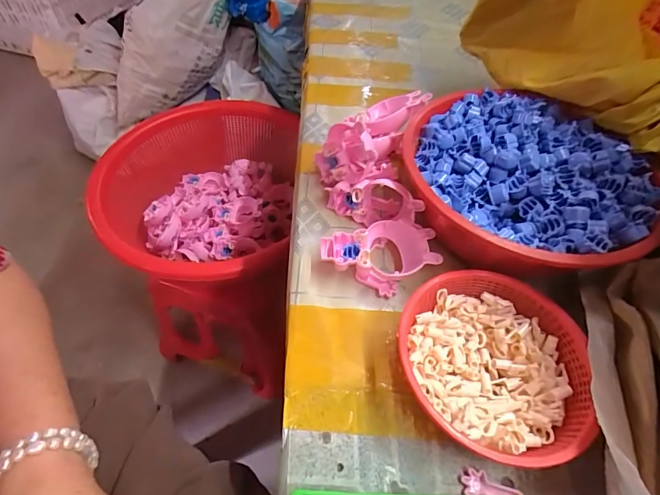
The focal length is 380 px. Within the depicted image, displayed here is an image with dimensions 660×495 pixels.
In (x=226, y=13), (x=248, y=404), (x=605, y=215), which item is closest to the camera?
(x=605, y=215)

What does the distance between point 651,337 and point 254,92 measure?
1215 mm

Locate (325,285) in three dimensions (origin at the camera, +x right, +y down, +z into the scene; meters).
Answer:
(-0.006, 0.035, 0.359)

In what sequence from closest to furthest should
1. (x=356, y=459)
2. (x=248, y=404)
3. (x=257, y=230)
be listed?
1. (x=356, y=459)
2. (x=257, y=230)
3. (x=248, y=404)

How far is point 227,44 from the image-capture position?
51.78 inches

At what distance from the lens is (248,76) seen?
3.895ft

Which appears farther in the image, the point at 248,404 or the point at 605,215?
the point at 248,404

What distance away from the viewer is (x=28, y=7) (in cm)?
153.9

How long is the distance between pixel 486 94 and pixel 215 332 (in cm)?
67.4

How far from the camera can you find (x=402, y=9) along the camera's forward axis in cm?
77.0

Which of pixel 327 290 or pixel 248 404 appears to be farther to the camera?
pixel 248 404

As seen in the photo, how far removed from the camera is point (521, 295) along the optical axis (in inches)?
12.71

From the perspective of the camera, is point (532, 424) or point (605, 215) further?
point (605, 215)

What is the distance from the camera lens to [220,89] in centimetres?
131.7

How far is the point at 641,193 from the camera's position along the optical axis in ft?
1.094

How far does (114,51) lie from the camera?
125.6 centimetres

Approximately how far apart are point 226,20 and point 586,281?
3.690ft

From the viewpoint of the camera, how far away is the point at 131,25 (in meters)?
1.104

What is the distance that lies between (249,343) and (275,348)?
0.058 meters

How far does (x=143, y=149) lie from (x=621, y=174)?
45.70 inches

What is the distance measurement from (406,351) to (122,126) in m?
1.326

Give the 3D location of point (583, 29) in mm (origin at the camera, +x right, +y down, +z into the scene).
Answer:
(259, -225, 405)

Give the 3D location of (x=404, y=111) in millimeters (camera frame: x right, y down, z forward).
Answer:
(78, -146, 412)
